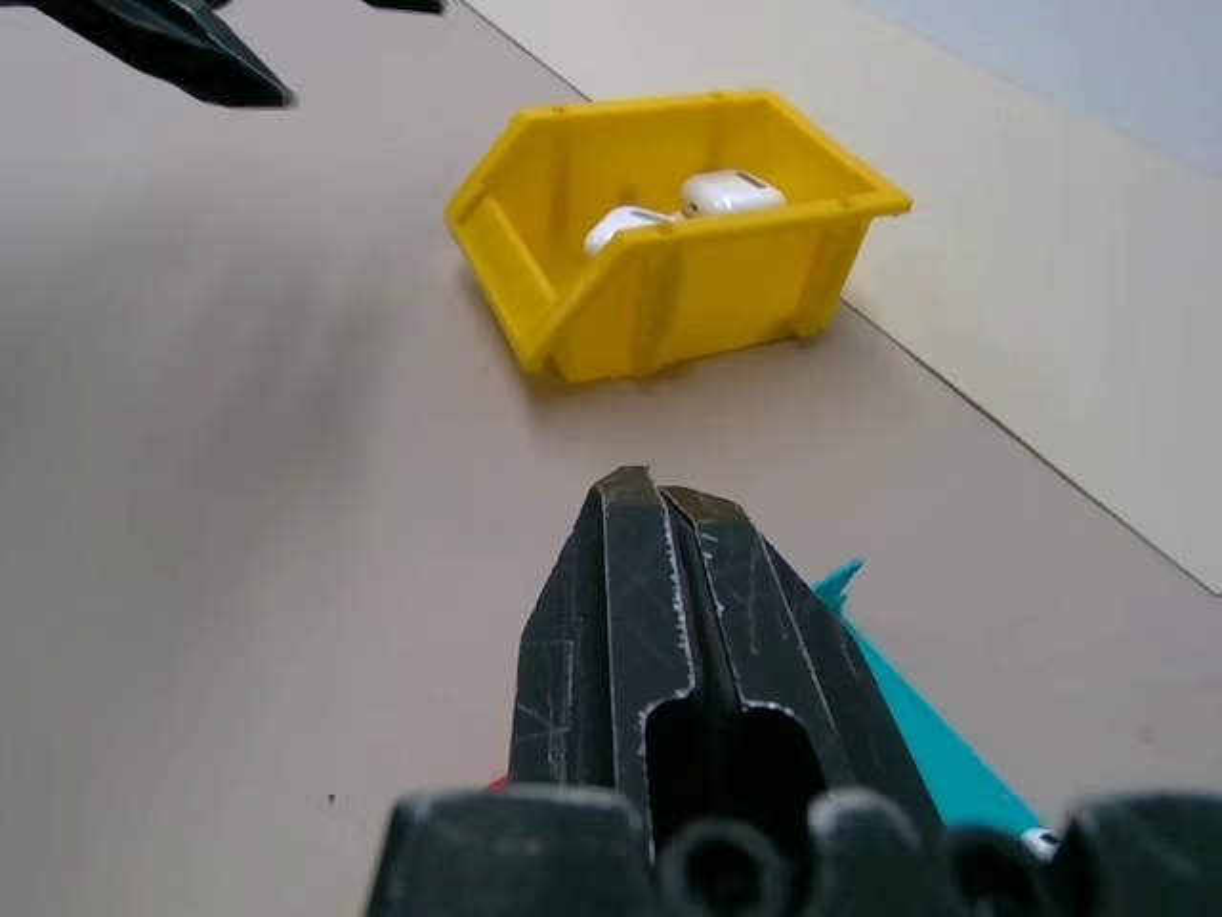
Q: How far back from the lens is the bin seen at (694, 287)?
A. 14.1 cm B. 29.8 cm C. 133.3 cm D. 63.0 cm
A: B. 29.8 cm
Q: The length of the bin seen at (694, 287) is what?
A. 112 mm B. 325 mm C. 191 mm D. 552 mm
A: C. 191 mm
